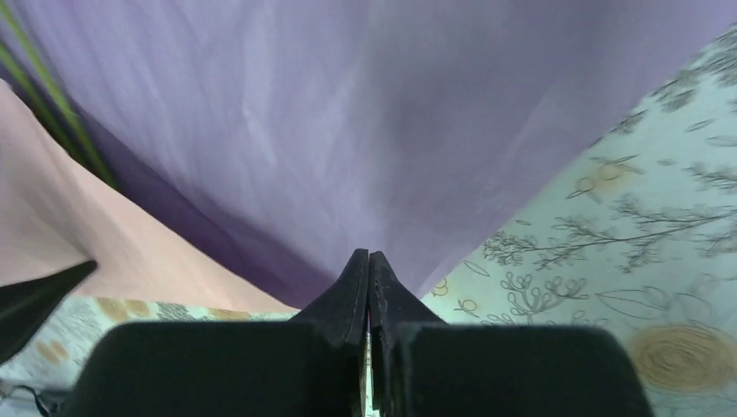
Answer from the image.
The distance from the camera to the spot at <427, 152> is 163 millimetres.
Comparing the spot at <228, 90> and the spot at <58, 129>, the more distant object is the spot at <58, 129>.
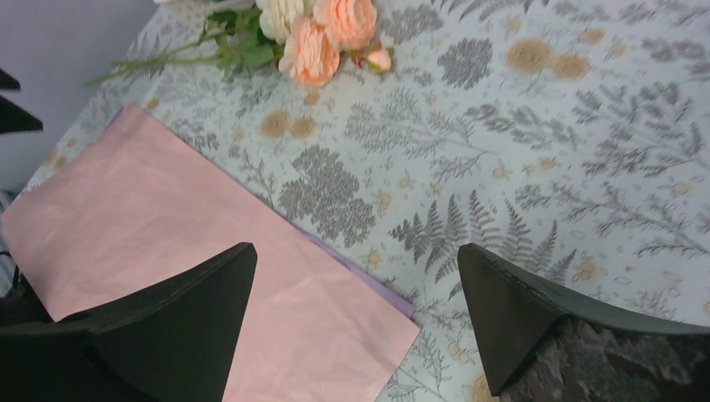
The distance from the camera to the spot at <641, 100> is 309 millimetres.
Comparing the spot at <533, 91> and the spot at <606, 368>, the more distant object is the spot at <533, 91>.
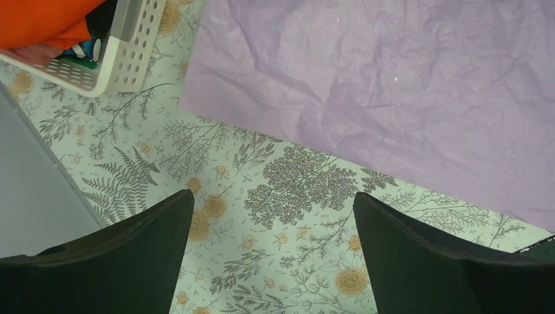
The distance from the camera to the spot at <142, 151> is 372 millimetres.
Comparing the spot at <159, 29> and the spot at <372, 246>, the more distant object is the spot at <159, 29>.
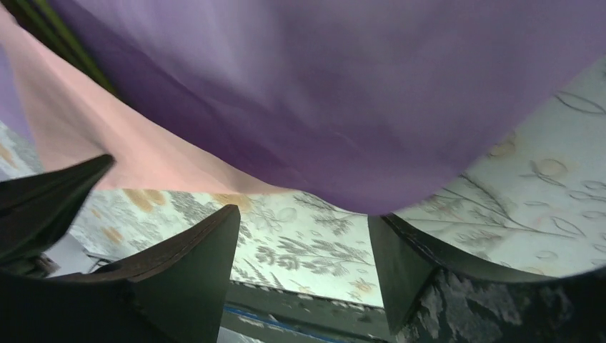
The distance from the camera to the spot at <288, 296> is 264 millimetres.
Comparing the spot at <492, 283> and the spot at <92, 123>, the more distant object is the spot at <92, 123>.
